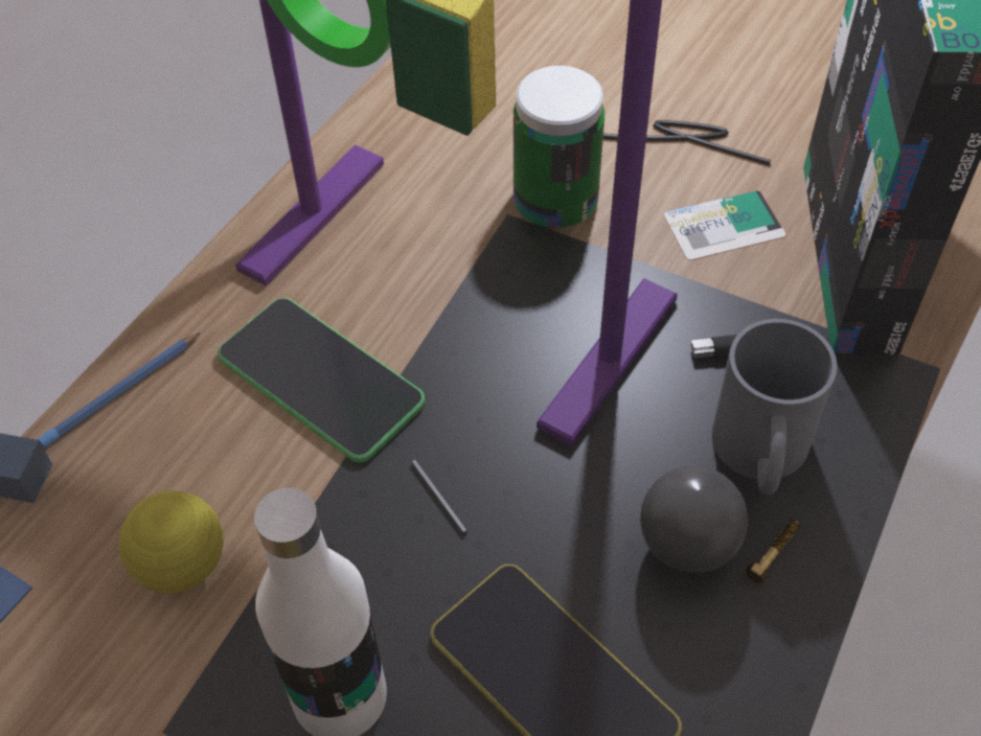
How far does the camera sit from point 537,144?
947 mm

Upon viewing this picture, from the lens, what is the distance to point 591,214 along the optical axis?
3.359ft

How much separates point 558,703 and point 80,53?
85.27 inches

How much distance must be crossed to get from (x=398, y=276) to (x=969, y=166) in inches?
17.07

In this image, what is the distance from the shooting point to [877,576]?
1839 millimetres

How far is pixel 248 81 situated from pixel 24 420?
0.855m

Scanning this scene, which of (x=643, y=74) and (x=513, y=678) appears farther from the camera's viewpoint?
(x=513, y=678)

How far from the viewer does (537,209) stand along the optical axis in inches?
39.52

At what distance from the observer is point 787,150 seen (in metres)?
1.072

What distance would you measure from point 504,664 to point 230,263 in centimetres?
41.0

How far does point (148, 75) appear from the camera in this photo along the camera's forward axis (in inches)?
99.15

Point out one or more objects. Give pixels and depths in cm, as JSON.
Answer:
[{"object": "jar", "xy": [558, 146], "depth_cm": 94.3}, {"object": "pencil", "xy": [115, 391], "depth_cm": 92.5}]

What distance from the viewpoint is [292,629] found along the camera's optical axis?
655 mm

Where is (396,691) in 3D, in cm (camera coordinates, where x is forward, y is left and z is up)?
(79.3, 6.0, -20.5)

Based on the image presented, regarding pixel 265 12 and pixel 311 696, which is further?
pixel 265 12

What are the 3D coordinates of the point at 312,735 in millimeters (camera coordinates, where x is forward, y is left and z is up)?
(777, 111, -229)

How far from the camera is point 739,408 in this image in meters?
0.833
